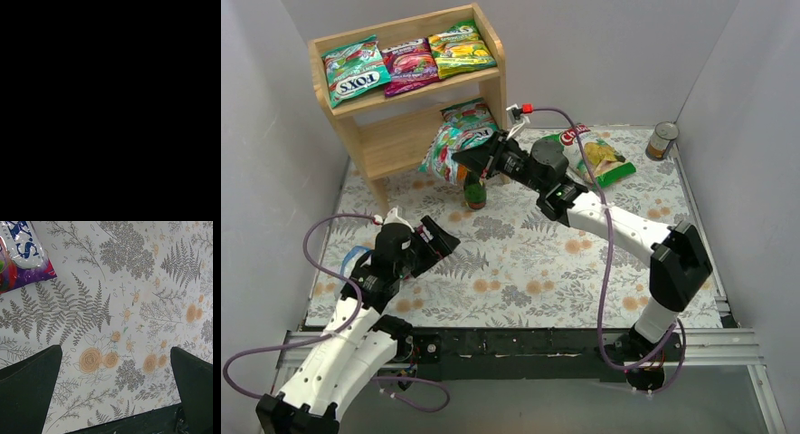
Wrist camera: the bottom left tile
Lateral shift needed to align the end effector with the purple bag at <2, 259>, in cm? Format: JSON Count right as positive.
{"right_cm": -10.3}
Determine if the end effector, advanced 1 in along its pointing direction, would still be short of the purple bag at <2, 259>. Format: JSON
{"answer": true}
